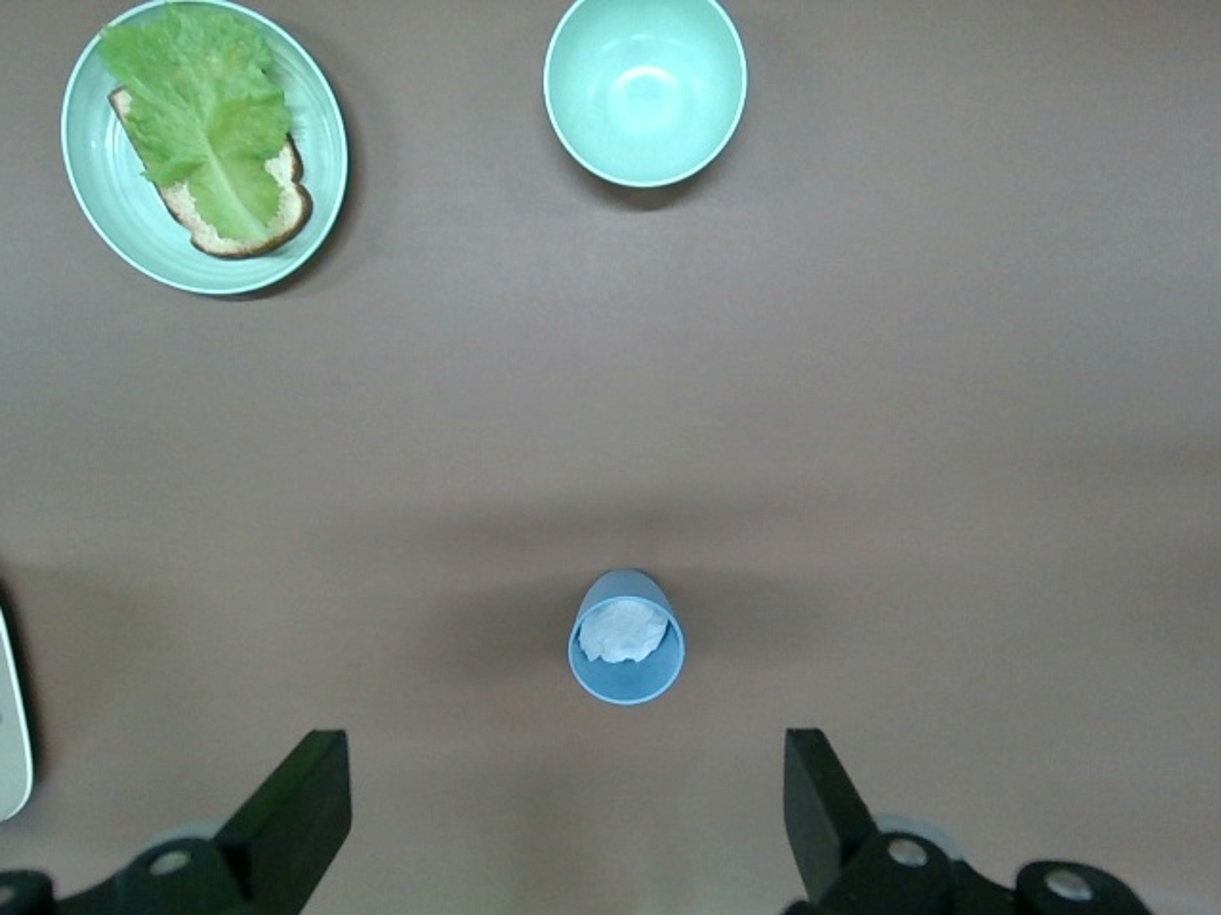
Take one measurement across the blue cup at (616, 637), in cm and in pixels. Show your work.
True size ≈ 8.2 cm
Edges: (571, 637), (682, 637)
Size in the image = 682 − 571 = 111 px
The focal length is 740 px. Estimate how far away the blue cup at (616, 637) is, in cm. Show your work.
Depth = focal length × true size ÷ size in the image = 740 × 8.2 ÷ 111 = 54.7 cm
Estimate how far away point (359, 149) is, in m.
0.54
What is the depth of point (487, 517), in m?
0.59
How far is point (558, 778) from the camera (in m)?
0.63
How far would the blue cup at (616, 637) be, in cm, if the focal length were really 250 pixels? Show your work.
Depth = focal length × true size ÷ size in the image = 250 × 8.2 ÷ 111 = 18.5 cm
